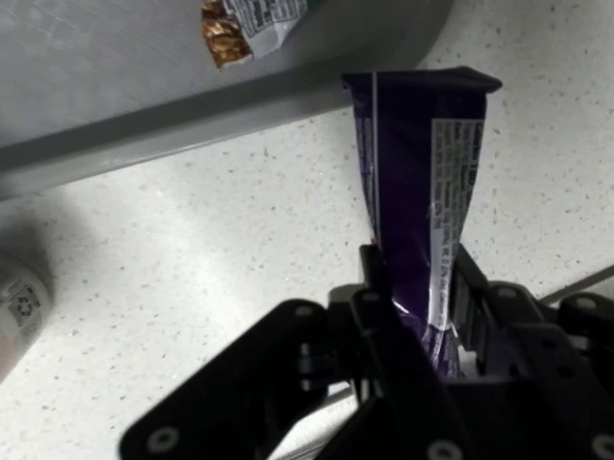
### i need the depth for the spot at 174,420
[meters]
Roughly 0.087 metres

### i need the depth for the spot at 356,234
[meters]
Roughly 0.243 metres

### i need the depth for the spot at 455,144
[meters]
Roughly 0.136 metres

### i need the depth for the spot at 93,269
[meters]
Roughly 0.239 metres

